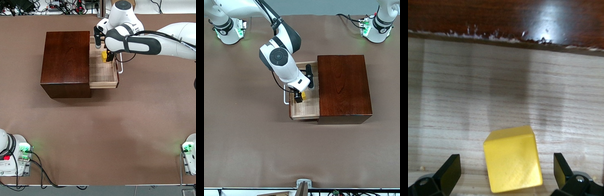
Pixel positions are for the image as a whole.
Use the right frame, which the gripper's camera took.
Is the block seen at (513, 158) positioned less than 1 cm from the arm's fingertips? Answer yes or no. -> no
